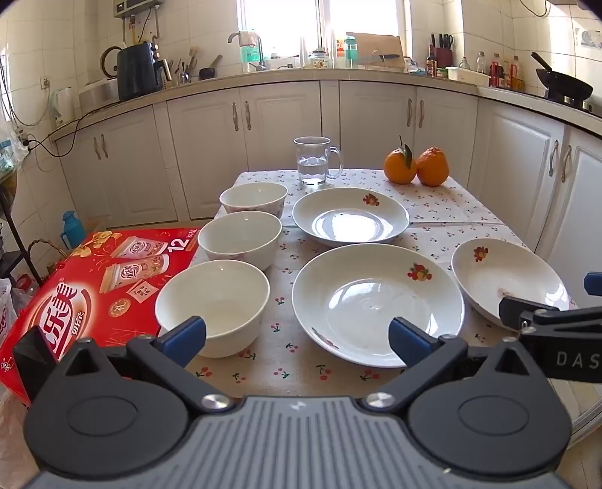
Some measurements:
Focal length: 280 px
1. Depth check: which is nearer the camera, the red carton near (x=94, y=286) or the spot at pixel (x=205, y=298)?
spot at pixel (x=205, y=298)
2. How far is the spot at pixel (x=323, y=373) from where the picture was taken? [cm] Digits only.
23.4
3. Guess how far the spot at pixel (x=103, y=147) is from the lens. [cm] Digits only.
120.4
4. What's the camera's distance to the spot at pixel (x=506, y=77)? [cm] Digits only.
107.2
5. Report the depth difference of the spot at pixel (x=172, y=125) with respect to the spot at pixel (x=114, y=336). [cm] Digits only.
88.5
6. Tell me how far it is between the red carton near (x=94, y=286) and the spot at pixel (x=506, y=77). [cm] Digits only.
206.6
